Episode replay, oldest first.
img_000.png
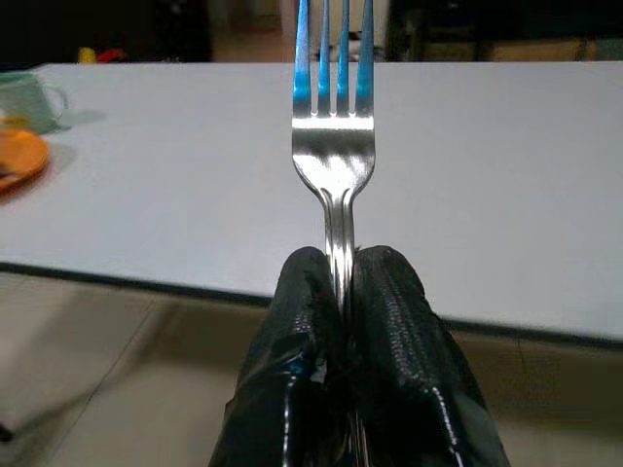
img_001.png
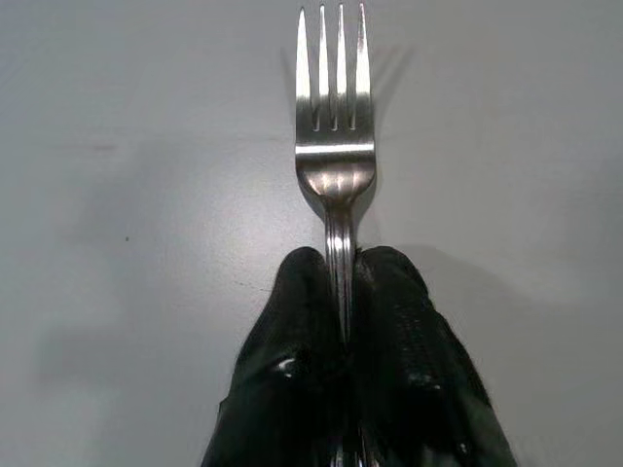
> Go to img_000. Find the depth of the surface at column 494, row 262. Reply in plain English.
Depth: 0.309 metres.
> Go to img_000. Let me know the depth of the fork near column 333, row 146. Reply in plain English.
Depth: 0.118 metres.
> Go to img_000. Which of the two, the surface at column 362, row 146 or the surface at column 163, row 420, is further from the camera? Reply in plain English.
I think the surface at column 163, row 420.
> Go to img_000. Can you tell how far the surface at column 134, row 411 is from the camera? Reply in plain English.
0.886 metres, roughly.
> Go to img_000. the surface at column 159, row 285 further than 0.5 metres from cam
no
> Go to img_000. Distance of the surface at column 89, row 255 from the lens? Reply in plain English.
It's roughly 0.344 metres from the lens.
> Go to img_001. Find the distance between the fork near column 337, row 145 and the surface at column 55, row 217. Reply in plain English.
~0.090 metres
